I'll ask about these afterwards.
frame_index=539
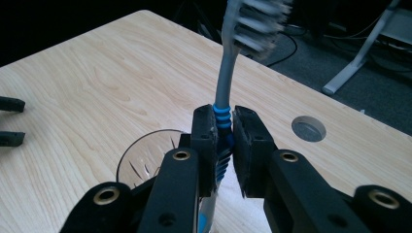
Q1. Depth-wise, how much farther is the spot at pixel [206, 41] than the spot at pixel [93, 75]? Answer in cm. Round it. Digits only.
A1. 7

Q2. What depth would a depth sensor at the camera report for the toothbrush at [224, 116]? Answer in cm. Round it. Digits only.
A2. 10

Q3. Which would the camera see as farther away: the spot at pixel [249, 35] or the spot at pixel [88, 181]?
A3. spot at pixel [88, 181]

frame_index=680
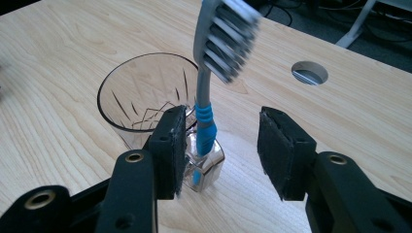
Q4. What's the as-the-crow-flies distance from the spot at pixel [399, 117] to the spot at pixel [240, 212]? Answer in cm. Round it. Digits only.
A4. 22

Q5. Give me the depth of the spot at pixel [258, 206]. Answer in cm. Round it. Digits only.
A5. 20

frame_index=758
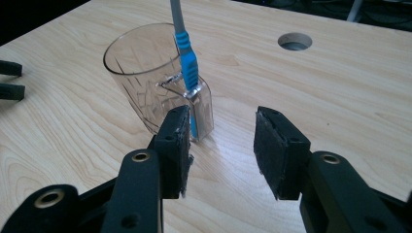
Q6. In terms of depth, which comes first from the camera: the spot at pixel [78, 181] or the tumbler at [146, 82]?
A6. tumbler at [146, 82]

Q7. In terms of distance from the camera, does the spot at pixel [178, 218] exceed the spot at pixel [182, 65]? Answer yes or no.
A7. yes

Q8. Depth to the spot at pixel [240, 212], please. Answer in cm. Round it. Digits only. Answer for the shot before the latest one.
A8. 19

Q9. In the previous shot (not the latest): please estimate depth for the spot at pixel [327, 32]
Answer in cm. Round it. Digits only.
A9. 144

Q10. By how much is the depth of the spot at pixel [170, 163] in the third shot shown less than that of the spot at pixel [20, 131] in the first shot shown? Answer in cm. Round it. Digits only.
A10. 26

